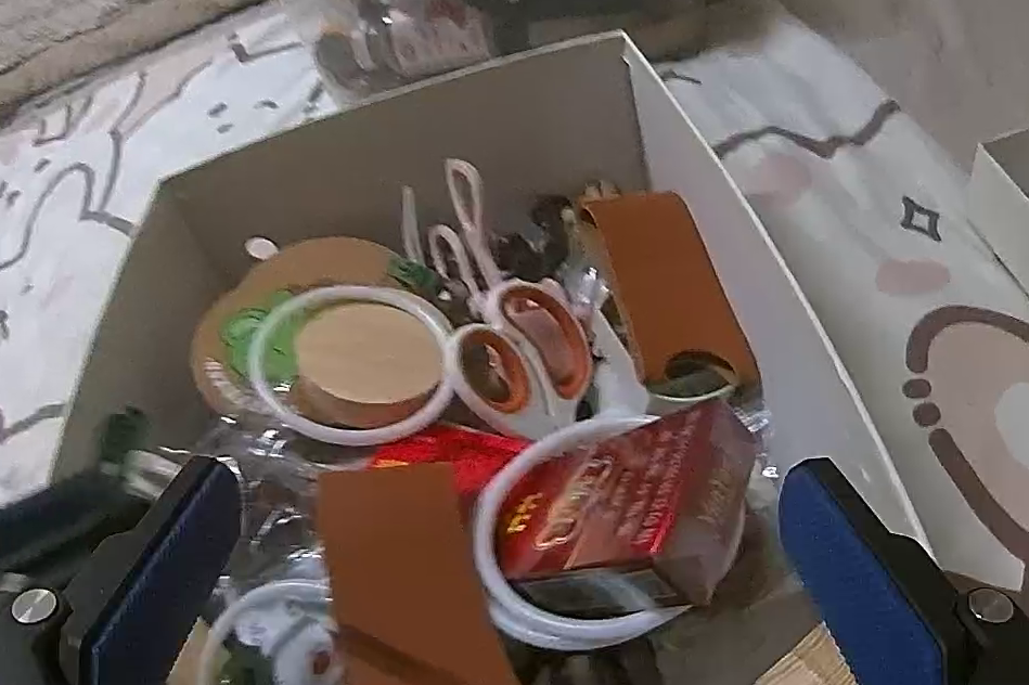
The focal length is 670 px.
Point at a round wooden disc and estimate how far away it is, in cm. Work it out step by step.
Location: (365, 359)
Endpoints: (297, 369), (442, 360)
Apparent size = sqrt((442 - 297)^2 + (369 - 360)^2) = 145 px
Actual size ≈ 5.9 cm
Depth = focal length * actual size / apparent size = 670 * 5.9 / 145 = 27.3 cm
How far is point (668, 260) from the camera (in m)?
0.28
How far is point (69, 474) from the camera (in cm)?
20.2
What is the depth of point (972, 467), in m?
0.23
